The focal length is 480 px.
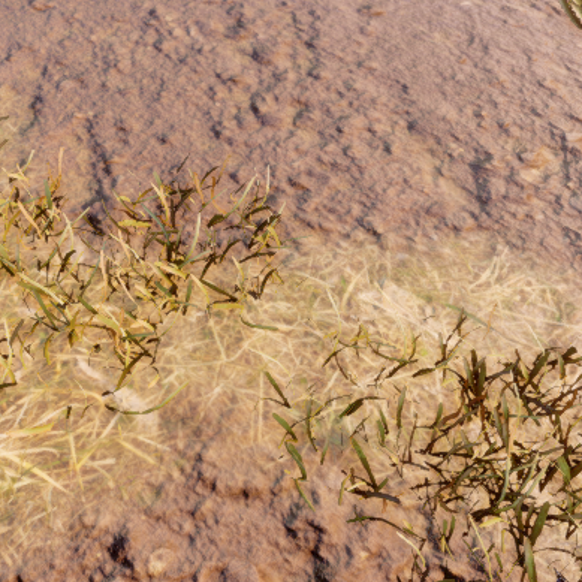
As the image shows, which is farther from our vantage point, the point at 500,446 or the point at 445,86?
the point at 445,86

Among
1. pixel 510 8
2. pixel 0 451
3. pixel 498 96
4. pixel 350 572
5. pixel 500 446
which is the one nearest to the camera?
pixel 350 572

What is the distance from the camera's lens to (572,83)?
5.16m

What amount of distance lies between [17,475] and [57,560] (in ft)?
1.53

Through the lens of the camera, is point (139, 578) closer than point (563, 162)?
Yes

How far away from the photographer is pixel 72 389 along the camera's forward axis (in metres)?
2.44

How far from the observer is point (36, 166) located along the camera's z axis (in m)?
3.73

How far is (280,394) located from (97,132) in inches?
112

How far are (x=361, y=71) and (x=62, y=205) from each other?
3143 mm

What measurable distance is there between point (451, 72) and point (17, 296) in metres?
4.42

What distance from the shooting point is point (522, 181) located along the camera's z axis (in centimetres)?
418

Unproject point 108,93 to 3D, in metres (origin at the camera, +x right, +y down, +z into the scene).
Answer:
(-1.62, -1.69, 4.38)

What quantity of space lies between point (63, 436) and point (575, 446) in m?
2.71

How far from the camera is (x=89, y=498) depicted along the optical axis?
2.01m

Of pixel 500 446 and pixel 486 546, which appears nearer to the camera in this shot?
pixel 486 546

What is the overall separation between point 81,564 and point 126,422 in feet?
2.34

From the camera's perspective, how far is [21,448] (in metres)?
2.14

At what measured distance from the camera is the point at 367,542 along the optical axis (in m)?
2.09

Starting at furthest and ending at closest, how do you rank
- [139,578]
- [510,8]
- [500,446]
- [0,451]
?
1. [510,8]
2. [500,446]
3. [0,451]
4. [139,578]

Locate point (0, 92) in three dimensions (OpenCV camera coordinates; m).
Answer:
(-2.50, -1.67, 4.21)

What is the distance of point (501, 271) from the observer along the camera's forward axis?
3.55 meters

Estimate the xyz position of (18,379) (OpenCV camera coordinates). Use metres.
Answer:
(-1.46, 0.48, 2.43)

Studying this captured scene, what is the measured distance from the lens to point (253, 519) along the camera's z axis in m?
2.08
